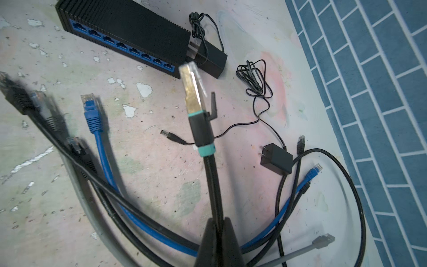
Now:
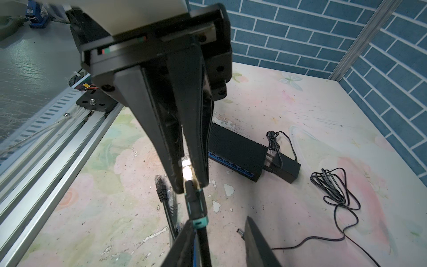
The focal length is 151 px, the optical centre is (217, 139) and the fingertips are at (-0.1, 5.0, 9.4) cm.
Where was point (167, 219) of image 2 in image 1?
[47, 135]
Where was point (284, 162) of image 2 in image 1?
[210, 52]
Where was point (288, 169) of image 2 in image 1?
[215, 61]
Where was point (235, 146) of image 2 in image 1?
[144, 27]
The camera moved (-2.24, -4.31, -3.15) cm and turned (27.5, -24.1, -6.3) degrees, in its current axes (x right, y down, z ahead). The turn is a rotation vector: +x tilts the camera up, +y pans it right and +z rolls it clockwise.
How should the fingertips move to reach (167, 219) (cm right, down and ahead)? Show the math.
Match in image 1: (47, 135)
Lens distortion: small, but non-square pixels can throw off triangulation
Depth ~ 21.4 cm
Right of the camera ~ -7.0 cm
Down from the camera ~ 10.5 cm
Offset = (right, down, depth) - fingertips = (-7.0, 10.5, 21.4) - (-0.1, 5.0, 9.4) = (-6.9, 5.5, 12.0) cm
Between the fingers? no
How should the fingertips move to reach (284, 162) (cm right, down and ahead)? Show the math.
Match in image 1: (210, 52)
Lens distortion: small, but non-square pixels can throw off triangulation
Depth ~ 29.1 cm
Right of the camera ~ 12.9 cm
Down from the camera ~ 4.0 cm
Offset = (right, down, depth) - fingertips = (12.9, 4.0, 29.1) - (-0.1, 5.0, 9.4) = (13.0, -1.0, 19.7) cm
Between the fingers? no
